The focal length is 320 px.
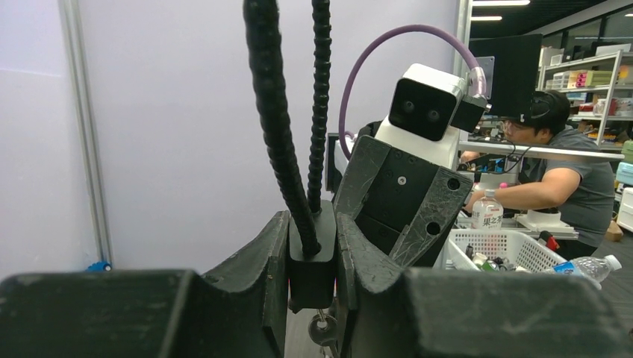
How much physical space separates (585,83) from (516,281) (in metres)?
5.618

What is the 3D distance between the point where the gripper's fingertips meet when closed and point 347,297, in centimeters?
6.8

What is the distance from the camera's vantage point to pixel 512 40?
0.829 meters

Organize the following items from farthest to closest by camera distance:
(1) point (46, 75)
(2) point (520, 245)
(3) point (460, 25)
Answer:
(2) point (520, 245), (1) point (46, 75), (3) point (460, 25)

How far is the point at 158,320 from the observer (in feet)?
0.111

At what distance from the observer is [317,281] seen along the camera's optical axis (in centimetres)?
11.9

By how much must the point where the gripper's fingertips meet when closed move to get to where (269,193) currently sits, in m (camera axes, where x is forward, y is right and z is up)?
(0.769, -0.129, -0.020)

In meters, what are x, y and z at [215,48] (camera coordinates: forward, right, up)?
(0.856, -0.270, 0.350)

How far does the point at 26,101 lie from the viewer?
0.768 m

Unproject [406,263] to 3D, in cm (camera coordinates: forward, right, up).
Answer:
(19.2, 5.4, -5.0)

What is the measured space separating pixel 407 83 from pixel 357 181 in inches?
2.89

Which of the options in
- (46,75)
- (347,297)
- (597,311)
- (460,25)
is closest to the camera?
(597,311)

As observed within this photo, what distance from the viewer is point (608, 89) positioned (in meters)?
3.930

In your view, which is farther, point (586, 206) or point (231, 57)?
point (586, 206)

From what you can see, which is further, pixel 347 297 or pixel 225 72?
pixel 225 72

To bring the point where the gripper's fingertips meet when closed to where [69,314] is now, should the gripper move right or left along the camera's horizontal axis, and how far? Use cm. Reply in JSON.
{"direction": "left", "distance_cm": 2.1}

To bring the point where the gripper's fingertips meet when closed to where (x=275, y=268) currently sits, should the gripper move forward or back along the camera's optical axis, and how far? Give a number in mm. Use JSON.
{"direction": "back", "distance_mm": 57}

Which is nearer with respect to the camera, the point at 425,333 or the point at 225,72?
the point at 425,333

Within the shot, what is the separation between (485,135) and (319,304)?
39.87 inches

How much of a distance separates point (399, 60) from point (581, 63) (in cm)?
485.2

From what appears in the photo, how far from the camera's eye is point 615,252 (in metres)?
3.046

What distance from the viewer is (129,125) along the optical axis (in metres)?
0.928

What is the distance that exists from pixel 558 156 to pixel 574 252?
0.645m

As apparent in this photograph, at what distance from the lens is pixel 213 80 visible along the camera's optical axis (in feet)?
2.866

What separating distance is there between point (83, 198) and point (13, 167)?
22.0cm

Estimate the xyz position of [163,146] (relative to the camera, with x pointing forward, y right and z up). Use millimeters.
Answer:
(929, -442, 97)

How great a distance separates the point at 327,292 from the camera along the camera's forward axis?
0.122m
